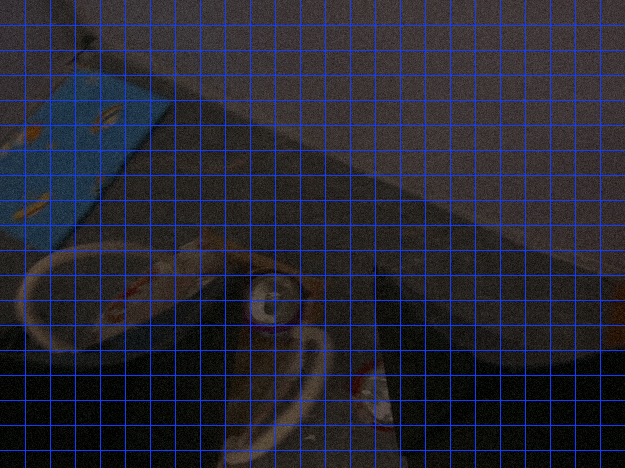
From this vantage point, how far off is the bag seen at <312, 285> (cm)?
About 35.8 cm from the camera.

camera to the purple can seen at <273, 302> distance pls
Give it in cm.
I'd estimate 37.9 cm.

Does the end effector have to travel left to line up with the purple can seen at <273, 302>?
Yep

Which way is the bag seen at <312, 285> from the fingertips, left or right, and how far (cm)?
Should be 0.3 cm right.

